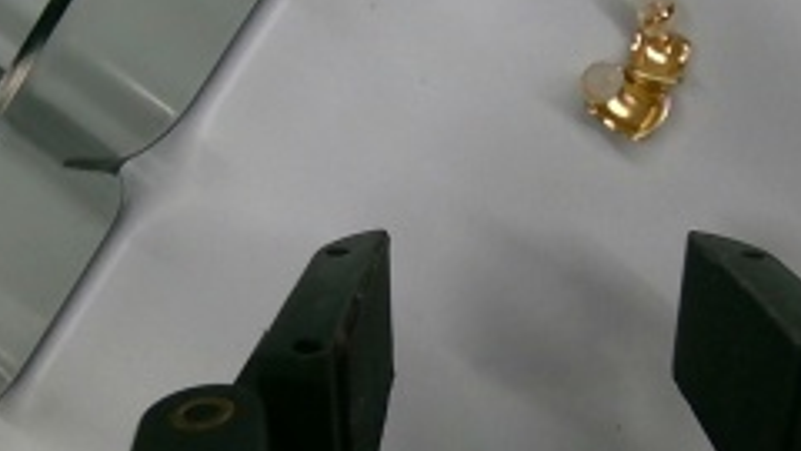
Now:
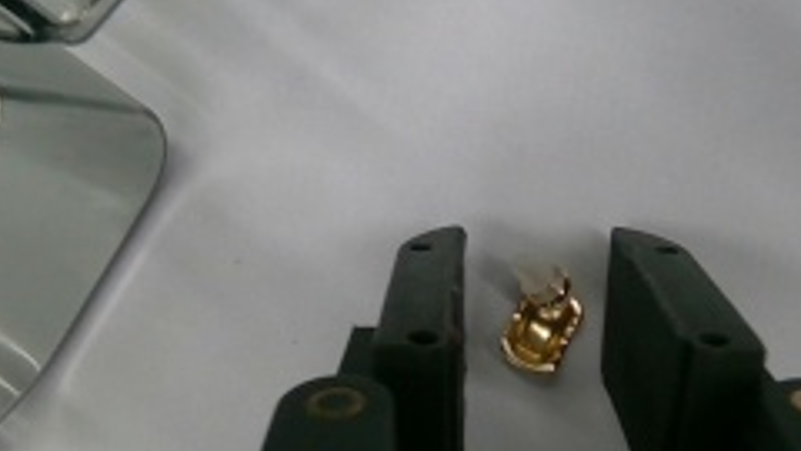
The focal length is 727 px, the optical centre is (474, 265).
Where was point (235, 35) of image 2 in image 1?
out of view
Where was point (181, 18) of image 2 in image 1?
out of view
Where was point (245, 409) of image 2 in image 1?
[372, 149]
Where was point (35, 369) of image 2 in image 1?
[177, 114]
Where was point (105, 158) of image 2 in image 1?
out of view
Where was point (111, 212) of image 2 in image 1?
out of view
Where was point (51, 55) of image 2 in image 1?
out of view
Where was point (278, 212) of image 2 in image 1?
out of view
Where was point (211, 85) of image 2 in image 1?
out of view
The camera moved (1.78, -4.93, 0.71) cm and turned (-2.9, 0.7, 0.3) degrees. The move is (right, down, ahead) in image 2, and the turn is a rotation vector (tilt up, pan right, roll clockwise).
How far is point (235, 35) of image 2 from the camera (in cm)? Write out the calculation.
Match in image 1: out of view, so can't triangulate
Depth: about 10.8 cm
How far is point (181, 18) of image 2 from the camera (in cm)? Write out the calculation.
Match in image 1: out of view, so can't triangulate
Depth: about 10.8 cm
